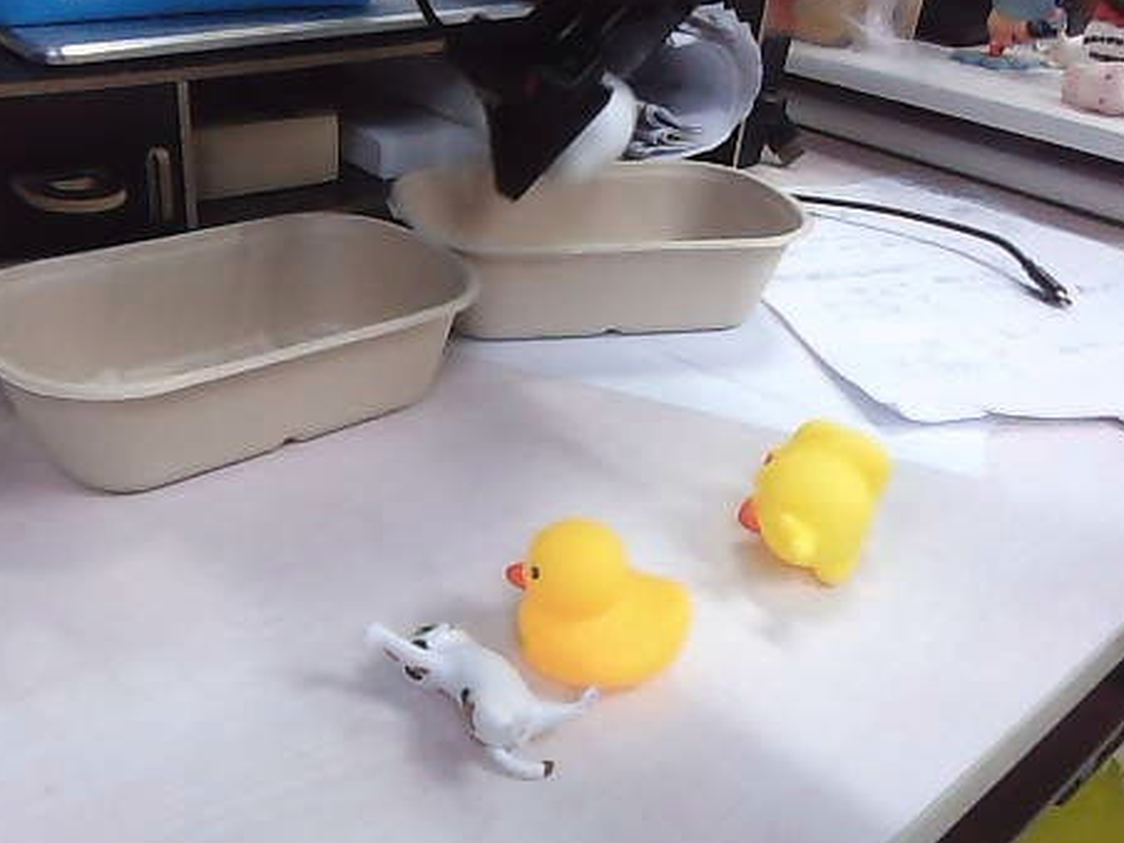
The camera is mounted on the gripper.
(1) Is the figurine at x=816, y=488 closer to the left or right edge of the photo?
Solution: right
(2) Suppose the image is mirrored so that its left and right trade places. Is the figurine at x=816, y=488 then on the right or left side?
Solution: left
